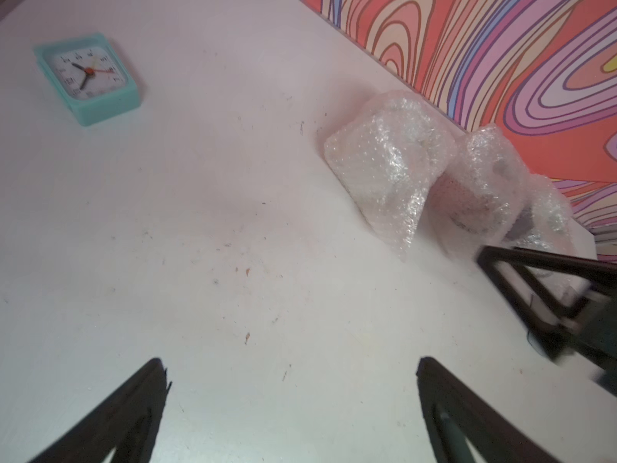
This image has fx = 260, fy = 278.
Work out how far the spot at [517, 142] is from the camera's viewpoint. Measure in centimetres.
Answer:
57.8 centimetres
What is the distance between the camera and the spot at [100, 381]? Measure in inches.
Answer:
7.9 inches
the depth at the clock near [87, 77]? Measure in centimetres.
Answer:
21.9 centimetres
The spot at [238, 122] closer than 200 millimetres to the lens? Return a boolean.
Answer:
False
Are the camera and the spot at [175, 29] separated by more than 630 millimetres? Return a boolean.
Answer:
False
